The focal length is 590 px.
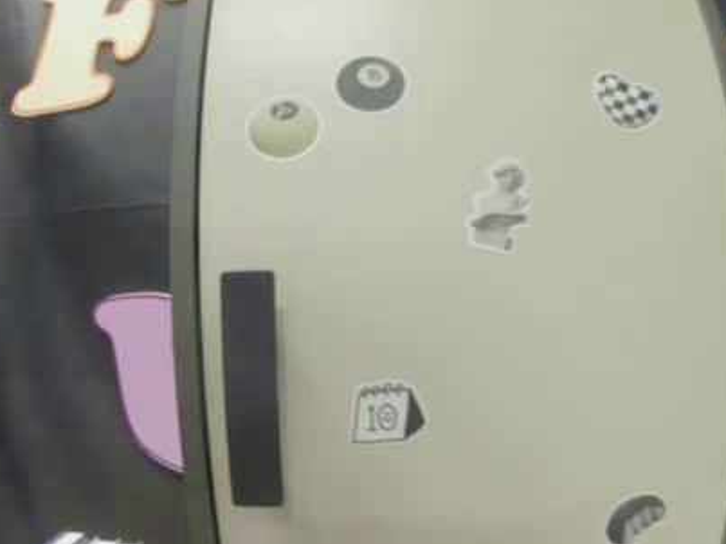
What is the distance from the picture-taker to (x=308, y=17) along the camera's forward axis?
0.350 metres

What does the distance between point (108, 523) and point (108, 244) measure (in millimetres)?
487

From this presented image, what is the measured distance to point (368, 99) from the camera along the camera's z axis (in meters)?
0.345

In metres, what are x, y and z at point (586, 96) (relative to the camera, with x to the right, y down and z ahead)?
(0.139, -0.135, 0.347)

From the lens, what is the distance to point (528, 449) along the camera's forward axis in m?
0.329

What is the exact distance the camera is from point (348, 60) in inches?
13.67

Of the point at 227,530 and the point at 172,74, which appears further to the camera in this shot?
the point at 172,74

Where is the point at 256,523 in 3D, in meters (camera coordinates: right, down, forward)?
(-0.066, 0.171, 0.321)

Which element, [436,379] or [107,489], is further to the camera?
[107,489]

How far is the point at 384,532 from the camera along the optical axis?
0.323 m

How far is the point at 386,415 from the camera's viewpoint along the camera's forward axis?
32.9 centimetres

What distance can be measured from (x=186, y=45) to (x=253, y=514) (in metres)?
0.341

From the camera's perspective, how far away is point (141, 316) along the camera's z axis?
80.2 cm

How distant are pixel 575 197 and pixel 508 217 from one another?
0.046 meters

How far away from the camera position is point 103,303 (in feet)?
2.638

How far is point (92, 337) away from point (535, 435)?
0.687 metres

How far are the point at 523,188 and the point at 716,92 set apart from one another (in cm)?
17.8

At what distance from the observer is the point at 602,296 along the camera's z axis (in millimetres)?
337

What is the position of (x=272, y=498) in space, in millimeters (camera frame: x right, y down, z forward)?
(-53, 144, 308)

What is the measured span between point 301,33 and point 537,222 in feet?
0.656

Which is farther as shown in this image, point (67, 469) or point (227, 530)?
point (67, 469)
